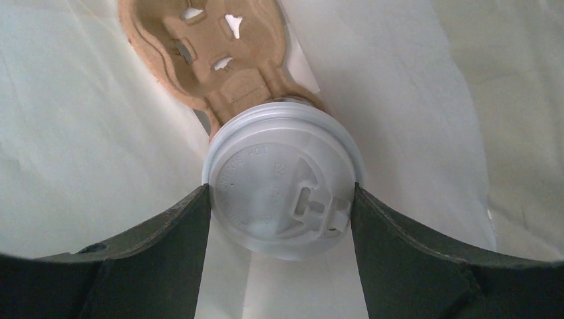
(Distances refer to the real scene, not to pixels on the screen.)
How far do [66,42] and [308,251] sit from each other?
0.247m

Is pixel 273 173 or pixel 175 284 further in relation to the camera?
pixel 273 173

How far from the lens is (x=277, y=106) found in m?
0.137

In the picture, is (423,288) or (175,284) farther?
(175,284)

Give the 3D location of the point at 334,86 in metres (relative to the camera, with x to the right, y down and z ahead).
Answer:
(0.039, -0.056, 0.222)

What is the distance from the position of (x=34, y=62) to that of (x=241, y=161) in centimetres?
20.4

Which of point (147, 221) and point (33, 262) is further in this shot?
point (147, 221)

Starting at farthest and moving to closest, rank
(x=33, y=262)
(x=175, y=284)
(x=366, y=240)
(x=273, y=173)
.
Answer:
(x=273, y=173) → (x=366, y=240) → (x=175, y=284) → (x=33, y=262)

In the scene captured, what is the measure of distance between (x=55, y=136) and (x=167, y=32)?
0.419 ft

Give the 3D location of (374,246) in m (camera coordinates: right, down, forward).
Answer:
(0.034, 0.033, 0.108)

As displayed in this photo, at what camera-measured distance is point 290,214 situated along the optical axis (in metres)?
0.150

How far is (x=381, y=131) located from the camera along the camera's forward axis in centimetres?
22.6

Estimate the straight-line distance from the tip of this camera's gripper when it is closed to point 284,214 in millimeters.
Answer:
12

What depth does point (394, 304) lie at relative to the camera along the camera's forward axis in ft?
0.298

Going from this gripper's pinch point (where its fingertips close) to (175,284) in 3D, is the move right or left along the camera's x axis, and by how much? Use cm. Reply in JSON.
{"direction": "left", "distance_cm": 3.5}

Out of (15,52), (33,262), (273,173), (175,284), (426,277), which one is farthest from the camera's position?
(15,52)

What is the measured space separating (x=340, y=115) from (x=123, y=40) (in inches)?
7.28

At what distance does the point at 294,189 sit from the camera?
0.145m

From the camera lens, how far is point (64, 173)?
9.20 inches

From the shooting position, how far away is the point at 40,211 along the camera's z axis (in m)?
0.228

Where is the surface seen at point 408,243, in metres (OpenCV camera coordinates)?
(0.035, 0.024, 0.080)

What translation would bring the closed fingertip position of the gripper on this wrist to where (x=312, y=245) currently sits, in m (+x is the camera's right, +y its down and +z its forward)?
(0.017, 0.030, 0.006)

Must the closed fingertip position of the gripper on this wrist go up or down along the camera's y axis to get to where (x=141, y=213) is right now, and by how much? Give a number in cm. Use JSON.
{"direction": "down", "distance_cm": 3.2}

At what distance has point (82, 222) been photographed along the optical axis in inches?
9.51

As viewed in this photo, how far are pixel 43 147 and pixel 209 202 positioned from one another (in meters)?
0.181

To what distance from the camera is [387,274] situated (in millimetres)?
95

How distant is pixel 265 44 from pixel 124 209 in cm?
18.8
